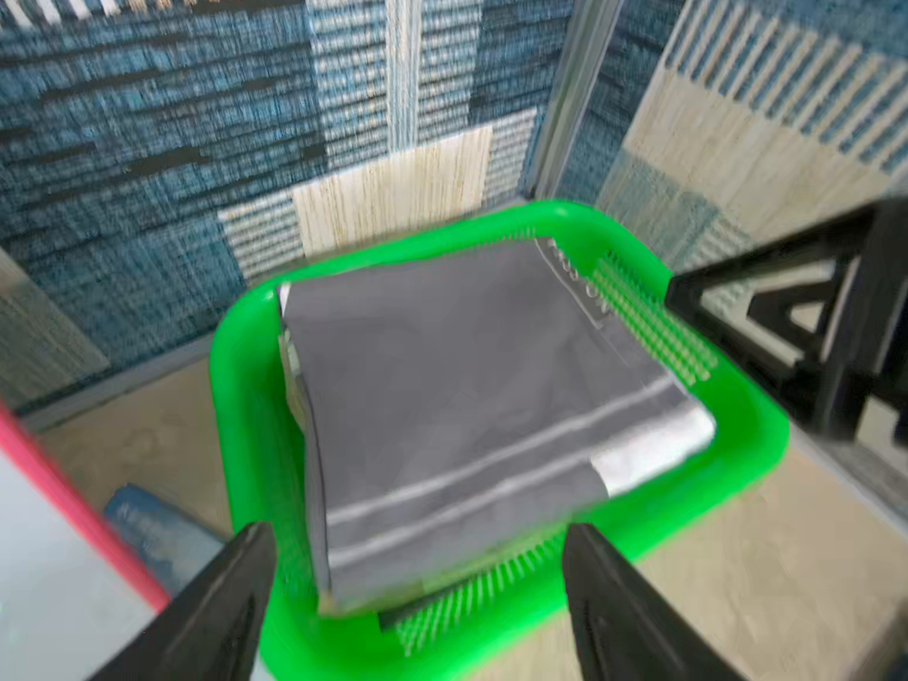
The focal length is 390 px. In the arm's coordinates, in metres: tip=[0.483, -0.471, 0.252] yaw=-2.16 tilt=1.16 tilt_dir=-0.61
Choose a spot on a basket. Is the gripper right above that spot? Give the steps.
Basket: at (446, 640)
Spot straight below the gripper: (406, 613)
Offset right in the picture ≈ 0.021 m
Offset up in the picture ≈ -0.013 m
Picture right, in the arm's axes = (cos(yaw), sin(yaw)) = (cos(-2.16), sin(-2.16)) = (-0.556, -0.831)
Picture up, in the arm's axes = (-sin(yaw), cos(yaw)) = (0.831, -0.556)
Move = offset right × picture right + offset up × picture up = 0.021 × (-0.556, -0.831) + (-0.013) × (0.831, -0.556) = (-0.022, -0.010) m
Target = tip + move = (0.483, -0.471) + (-0.022, -0.010) = (0.461, -0.481) m
Distance to move = √((-0.022)² + (-0.010)²) = 0.024 m
Lined up (within 0.02 m)? 0.024 ≥ 0.02, so no
